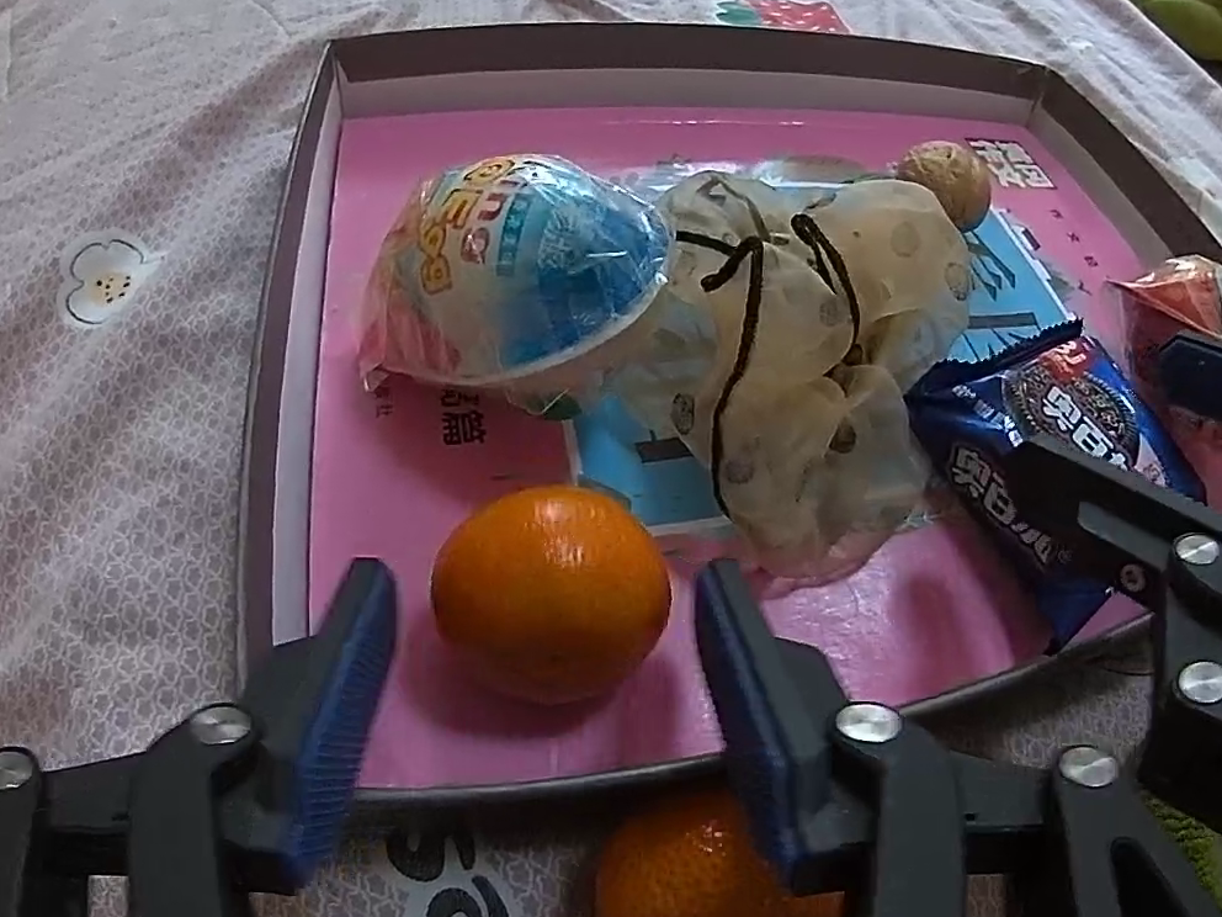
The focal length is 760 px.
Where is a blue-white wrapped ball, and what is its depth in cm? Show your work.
Position in the image: (522, 276)
Edge pixels: (506, 392), (533, 155)
Apparent span = sqrt((533 - 506)**2 + (392 - 155)**2) = 239 px
Real span ~ 4.6 cm
Depth = focal length * real span / apparent span = 760 * 4.6 / 239 = 14.6 cm
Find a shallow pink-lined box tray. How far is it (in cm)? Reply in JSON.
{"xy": [301, 227], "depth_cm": 18.1}
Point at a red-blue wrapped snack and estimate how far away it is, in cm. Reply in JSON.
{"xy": [1206, 313], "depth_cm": 14.3}
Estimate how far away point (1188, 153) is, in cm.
29.4
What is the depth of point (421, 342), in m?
0.147
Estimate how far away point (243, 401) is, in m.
0.169
